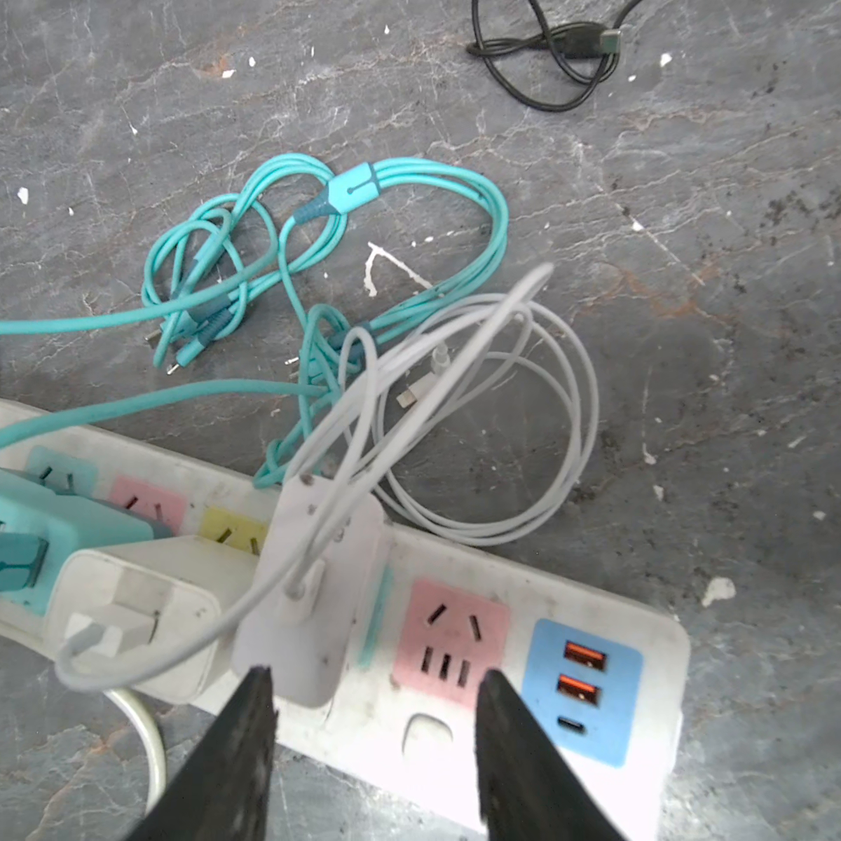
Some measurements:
### Is the power strip seen at (x=591, y=596) sitting left or right of the fingertips?
right

### Is the separation between the white charger seen at (x=308, y=582) and the tool tip below 2.4cm?
no

### If I'm looking through this camera, how far away is the power strip seen at (x=591, y=596)?
16cm

